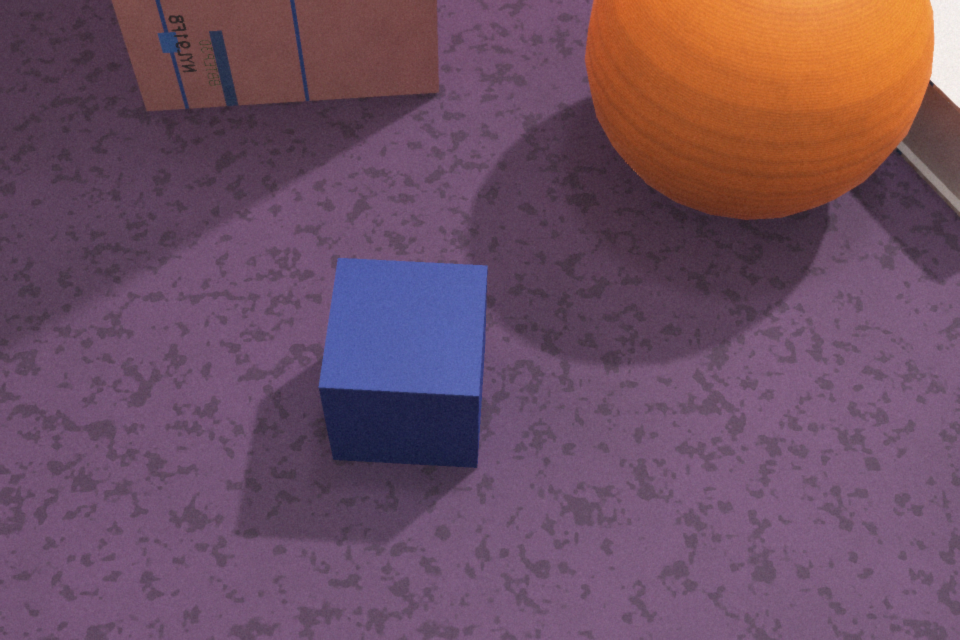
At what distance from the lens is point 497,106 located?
0.260 metres

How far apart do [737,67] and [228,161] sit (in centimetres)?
10.8

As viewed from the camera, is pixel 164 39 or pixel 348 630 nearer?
pixel 348 630

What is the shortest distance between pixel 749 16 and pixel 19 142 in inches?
5.99

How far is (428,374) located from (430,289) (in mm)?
17

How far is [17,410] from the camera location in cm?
21.8

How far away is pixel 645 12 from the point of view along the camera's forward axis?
0.682ft

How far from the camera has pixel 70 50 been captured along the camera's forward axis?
0.268 metres

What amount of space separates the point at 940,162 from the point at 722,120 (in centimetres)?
6.8

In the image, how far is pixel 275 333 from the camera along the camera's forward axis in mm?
228

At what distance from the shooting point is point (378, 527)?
0.677 ft

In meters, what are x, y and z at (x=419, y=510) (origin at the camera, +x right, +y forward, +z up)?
(-0.010, 0.208, -0.033)

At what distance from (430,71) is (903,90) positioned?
0.097 metres

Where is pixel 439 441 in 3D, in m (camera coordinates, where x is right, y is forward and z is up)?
(-0.007, 0.205, -0.021)

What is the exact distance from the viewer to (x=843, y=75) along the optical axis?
0.200m

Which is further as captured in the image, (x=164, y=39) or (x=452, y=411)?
(x=164, y=39)

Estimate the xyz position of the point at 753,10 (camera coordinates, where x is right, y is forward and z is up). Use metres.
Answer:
(0.045, 0.199, 0.051)

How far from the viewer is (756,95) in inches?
7.91

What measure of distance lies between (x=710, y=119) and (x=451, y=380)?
0.063 metres

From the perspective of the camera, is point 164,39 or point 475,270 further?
point 164,39

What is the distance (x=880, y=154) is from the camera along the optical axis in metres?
0.216
